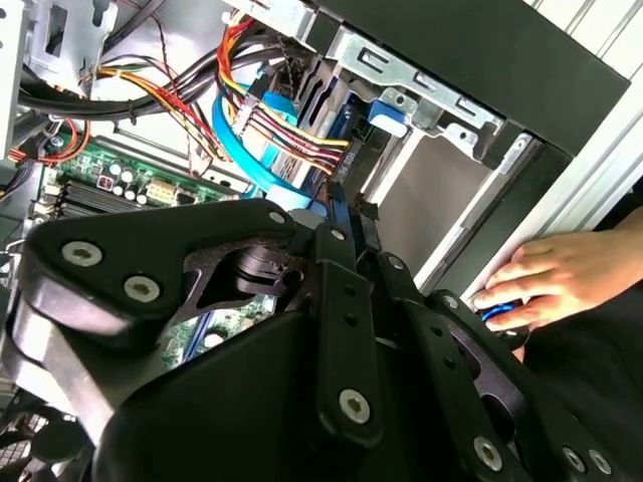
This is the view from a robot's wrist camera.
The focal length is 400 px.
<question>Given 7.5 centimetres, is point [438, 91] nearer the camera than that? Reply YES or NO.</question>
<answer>NO.</answer>
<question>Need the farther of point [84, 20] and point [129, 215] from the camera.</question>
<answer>point [84, 20]</answer>
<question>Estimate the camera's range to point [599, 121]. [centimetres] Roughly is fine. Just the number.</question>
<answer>17</answer>
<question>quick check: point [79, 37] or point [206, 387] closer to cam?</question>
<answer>point [206, 387]</answer>
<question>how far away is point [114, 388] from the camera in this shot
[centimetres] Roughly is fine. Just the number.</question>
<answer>6</answer>
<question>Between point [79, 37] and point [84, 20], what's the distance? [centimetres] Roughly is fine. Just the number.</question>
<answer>1</answer>
